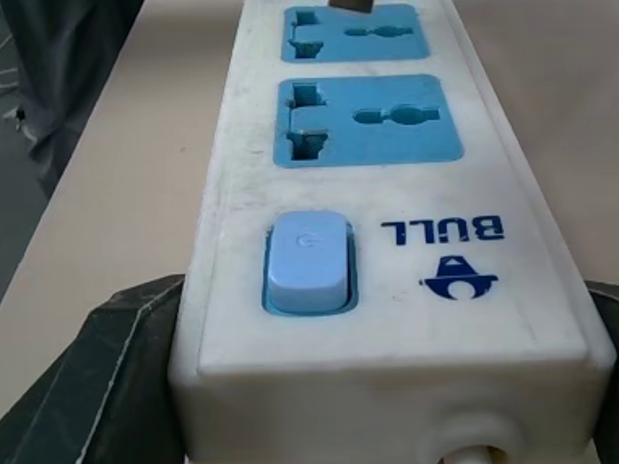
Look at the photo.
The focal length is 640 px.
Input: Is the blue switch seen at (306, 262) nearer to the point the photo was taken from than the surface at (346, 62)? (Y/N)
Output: Y
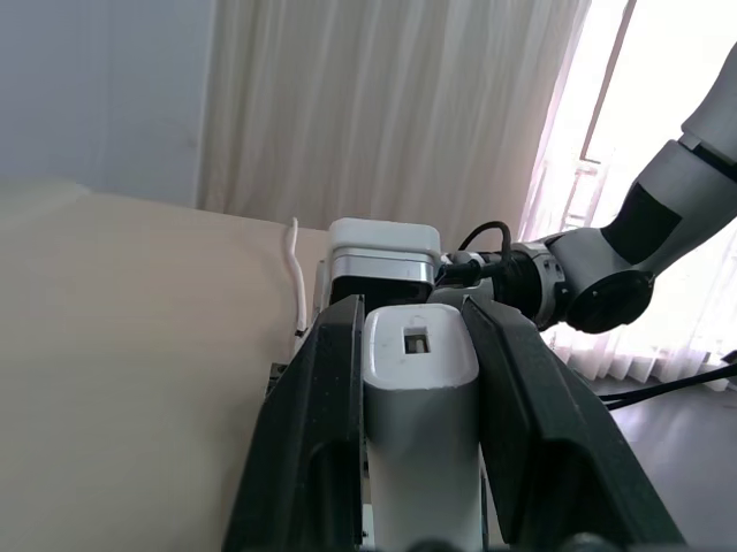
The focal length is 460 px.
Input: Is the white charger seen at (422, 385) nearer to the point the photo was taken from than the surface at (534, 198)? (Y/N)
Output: Y
